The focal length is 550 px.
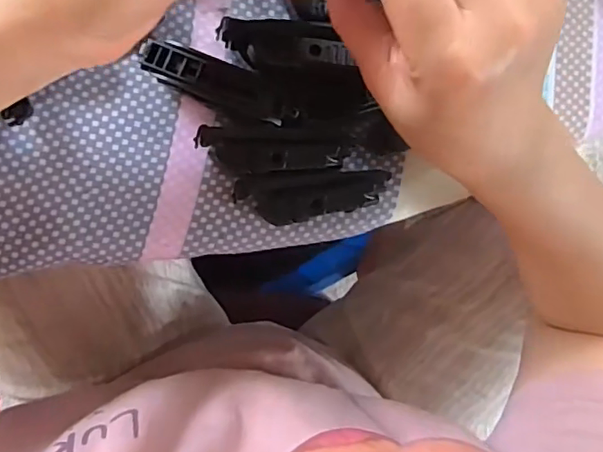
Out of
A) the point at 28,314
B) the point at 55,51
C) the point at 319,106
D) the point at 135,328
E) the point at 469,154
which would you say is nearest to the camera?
the point at 55,51

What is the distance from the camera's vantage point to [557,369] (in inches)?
12.59

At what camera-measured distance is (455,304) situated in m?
0.43

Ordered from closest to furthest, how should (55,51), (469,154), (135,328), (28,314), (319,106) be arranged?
(55,51), (469,154), (319,106), (28,314), (135,328)

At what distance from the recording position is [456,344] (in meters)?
0.43

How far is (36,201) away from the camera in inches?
10.75

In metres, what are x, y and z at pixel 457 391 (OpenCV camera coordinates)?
(0.126, 0.133, 0.450)

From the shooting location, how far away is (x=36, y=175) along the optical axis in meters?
0.27

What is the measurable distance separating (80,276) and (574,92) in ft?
1.10

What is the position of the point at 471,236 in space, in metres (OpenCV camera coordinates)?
(0.131, 0.008, 0.422)

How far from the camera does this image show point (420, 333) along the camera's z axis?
0.45 metres

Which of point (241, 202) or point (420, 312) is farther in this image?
point (420, 312)

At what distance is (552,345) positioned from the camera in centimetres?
33.9

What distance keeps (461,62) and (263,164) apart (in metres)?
0.12

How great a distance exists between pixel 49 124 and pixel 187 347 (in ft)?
0.79

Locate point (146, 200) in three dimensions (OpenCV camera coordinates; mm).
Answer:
(-79, -14, 283)

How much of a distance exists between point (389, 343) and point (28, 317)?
0.28 meters

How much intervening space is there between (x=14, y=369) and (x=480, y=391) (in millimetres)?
353

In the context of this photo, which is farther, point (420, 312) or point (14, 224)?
point (420, 312)

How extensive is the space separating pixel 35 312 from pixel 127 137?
163 millimetres

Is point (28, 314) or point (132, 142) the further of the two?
point (28, 314)

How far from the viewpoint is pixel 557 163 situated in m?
0.24

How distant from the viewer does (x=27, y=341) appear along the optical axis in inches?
15.17
